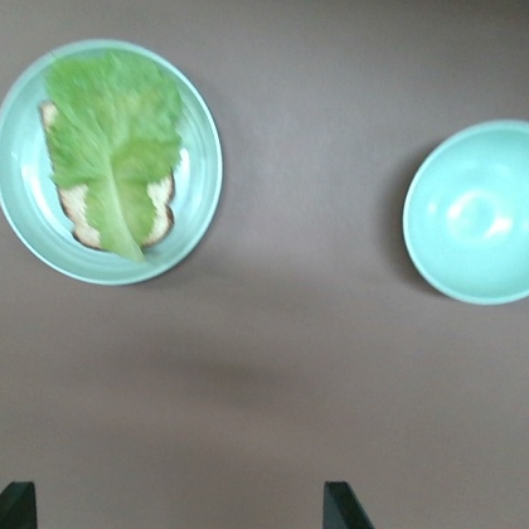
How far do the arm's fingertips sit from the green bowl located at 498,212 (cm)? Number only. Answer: 37.4
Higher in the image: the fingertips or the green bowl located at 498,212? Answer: the green bowl located at 498,212
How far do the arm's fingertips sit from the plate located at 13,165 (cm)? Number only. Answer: 36.4
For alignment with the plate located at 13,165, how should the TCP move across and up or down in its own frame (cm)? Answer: left by 16.5, up by 16.4
